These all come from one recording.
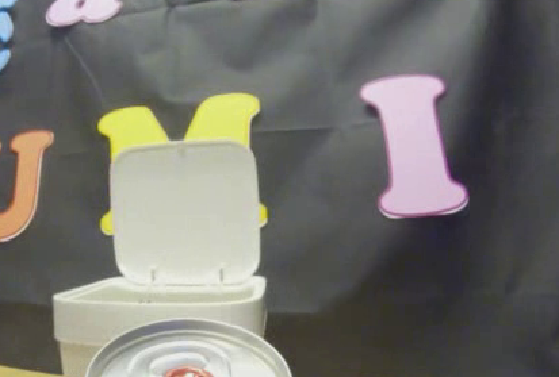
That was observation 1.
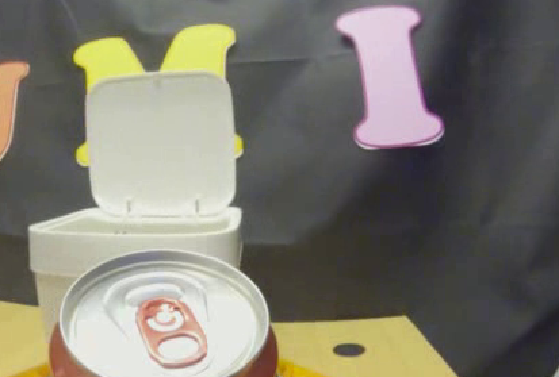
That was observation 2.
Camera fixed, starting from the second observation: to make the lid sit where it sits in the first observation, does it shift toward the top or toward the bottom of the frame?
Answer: toward the bottom
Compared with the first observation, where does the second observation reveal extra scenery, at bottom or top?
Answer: bottom
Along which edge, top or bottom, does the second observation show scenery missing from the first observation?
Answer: bottom
